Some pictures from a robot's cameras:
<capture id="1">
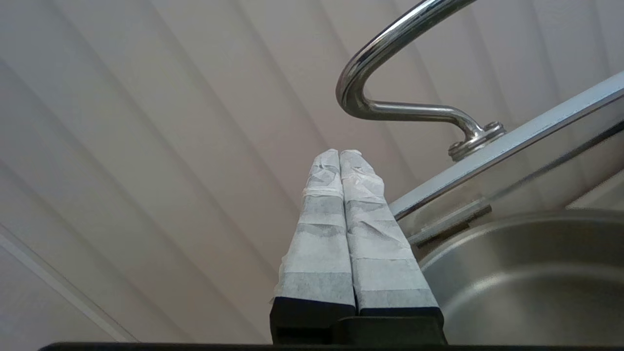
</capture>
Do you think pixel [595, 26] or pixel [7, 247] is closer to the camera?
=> Looks like pixel [7, 247].
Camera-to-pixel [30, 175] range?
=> I'd estimate 0.325 m.
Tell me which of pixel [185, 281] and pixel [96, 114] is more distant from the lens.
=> Farther: pixel [185, 281]
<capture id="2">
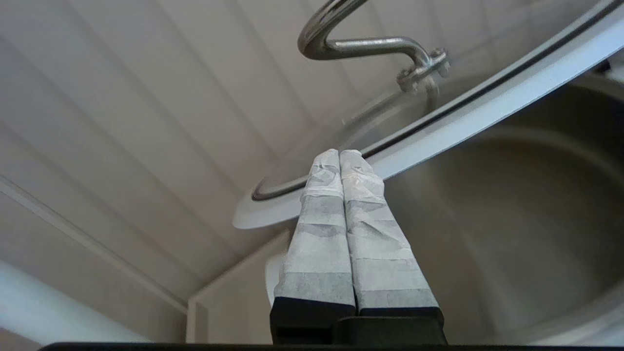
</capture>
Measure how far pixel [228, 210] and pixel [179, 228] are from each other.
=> 0.079 m or so.
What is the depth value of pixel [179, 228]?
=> About 0.492 m.
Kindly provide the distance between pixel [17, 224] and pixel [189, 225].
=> That's roughly 0.203 m.
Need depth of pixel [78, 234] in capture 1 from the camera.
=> I'd say 0.353 m.
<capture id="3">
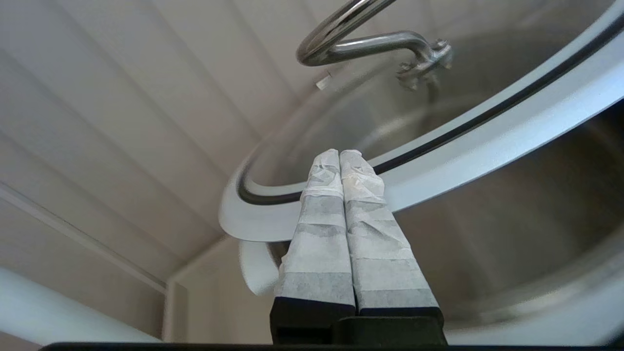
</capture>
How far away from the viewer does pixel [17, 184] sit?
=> Its depth is about 0.380 m.
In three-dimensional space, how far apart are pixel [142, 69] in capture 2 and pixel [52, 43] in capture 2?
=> Somewhere around 0.084 m.
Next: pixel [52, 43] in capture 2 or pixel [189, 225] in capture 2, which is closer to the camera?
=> Pretty sure it's pixel [52, 43] in capture 2.
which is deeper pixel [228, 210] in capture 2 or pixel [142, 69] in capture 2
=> The more distant is pixel [228, 210] in capture 2.
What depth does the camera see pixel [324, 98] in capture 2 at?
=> Close to 0.468 m.
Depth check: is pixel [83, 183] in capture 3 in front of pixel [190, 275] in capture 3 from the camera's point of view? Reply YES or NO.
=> YES
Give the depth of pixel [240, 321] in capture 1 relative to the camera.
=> Pixel [240, 321] in capture 1 sits about 0.455 m away.
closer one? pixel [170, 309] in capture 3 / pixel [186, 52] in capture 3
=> Closer: pixel [186, 52] in capture 3
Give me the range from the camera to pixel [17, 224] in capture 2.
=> Depth: 0.390 m.
